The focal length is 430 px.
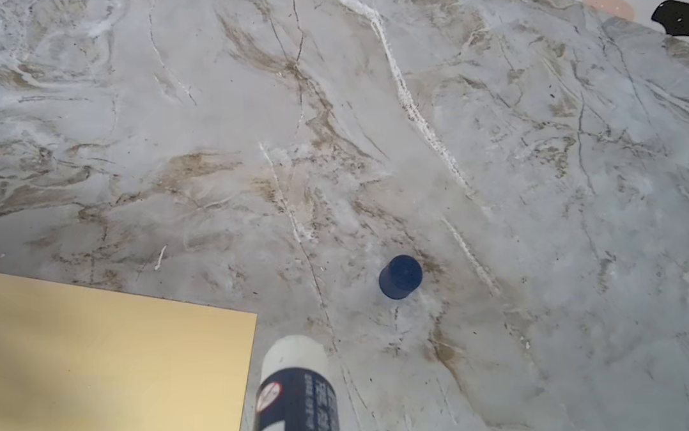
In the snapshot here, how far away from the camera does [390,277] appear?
0.305 metres

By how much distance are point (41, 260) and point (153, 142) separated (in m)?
0.117

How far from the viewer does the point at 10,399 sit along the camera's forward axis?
246 millimetres

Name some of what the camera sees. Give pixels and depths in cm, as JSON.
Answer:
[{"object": "uncapped glue stick", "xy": [293, 415], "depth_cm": 10.7}, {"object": "grey marble table", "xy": [156, 96], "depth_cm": 35.1}]

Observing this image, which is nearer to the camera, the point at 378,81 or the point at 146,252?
the point at 146,252

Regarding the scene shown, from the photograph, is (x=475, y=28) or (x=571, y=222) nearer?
(x=571, y=222)

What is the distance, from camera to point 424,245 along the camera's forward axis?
13.52 inches

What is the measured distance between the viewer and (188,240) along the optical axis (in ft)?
1.016

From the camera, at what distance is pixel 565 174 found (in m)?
0.393

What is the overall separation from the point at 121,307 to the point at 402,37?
0.330m

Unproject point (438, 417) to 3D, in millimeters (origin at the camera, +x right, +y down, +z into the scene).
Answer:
(63, 129, 295)

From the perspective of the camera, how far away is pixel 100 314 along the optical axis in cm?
27.7

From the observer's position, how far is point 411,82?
15.88 inches

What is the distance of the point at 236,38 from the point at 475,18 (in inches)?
9.12

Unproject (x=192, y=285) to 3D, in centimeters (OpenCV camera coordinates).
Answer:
(-11.0, 4.8, 29.8)

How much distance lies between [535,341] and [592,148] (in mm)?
178

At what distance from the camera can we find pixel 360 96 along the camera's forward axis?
0.388 metres

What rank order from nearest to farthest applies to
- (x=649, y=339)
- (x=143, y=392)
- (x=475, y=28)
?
(x=143, y=392) < (x=649, y=339) < (x=475, y=28)
